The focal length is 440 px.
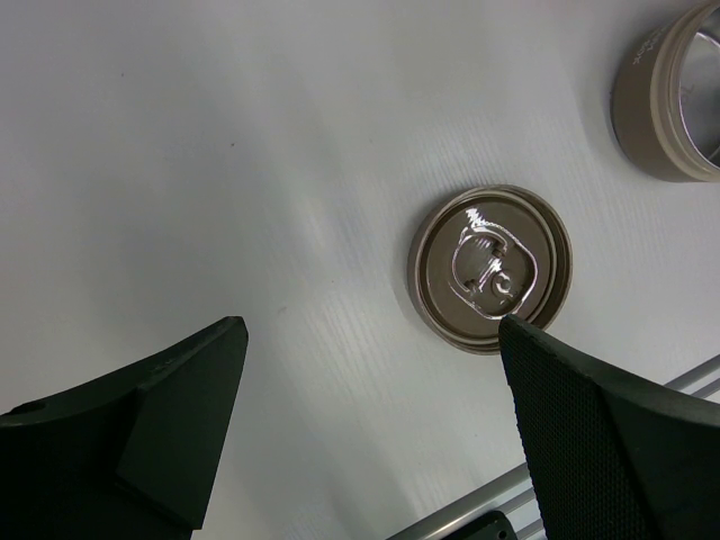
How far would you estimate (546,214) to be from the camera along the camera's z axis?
0.995 feet

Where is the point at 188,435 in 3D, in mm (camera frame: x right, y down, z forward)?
(-43, 40, 105)

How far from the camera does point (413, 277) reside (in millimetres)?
291

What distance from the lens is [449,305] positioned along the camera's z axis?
0.302 meters

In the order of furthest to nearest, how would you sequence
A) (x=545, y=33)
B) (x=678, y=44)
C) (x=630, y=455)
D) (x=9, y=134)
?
(x=545, y=33)
(x=678, y=44)
(x=9, y=134)
(x=630, y=455)

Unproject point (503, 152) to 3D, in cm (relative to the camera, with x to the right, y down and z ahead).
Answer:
(9.5, -8.1, 30.1)

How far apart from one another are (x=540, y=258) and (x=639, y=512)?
0.255 m

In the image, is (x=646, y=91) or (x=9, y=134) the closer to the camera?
(x=9, y=134)

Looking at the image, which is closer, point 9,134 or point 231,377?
point 231,377

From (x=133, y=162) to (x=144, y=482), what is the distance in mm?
218

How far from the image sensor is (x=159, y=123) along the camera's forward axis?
254 mm

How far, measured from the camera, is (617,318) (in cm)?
33.9

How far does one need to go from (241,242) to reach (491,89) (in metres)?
0.193

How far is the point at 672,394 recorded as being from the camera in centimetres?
8.2

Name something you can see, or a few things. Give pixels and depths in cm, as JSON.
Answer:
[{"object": "dull metal lid", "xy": [489, 268], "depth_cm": 30.5}]

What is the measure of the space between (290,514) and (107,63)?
1.009 ft

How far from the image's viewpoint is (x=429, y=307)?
29.8 centimetres

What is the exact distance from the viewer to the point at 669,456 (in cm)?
6.3
